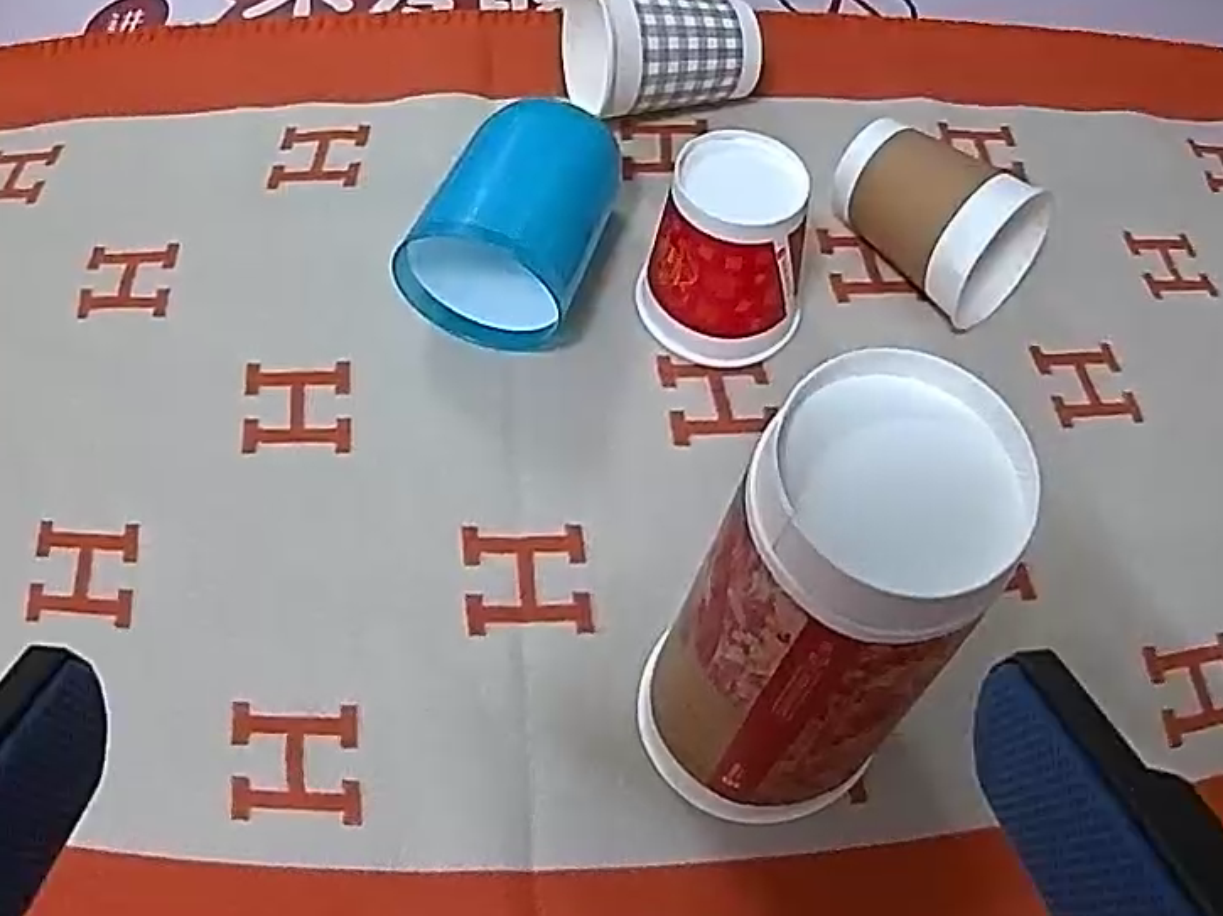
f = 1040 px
(1) In terms of width, is the blue cup at <500, 247> smaller than 5 centimeters? Format: JSON
Solution: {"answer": false}
(2) Is the tall red paper cup at <884, 513> closer to the camera or farther from it than the small red cup at <724, 269>? Format: JSON
Solution: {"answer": "closer"}
(3) Using the tall red paper cup at <884, 513> as the baseline, is the blue cup at <500, 247> farther from the camera or closer to it? Format: JSON
Solution: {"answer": "farther"}
(4) Which direction, right or left, would a robot push the blue cup at <500, 247> to get it to the small red cup at <724, 269>? Format: JSON
Solution: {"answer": "right"}
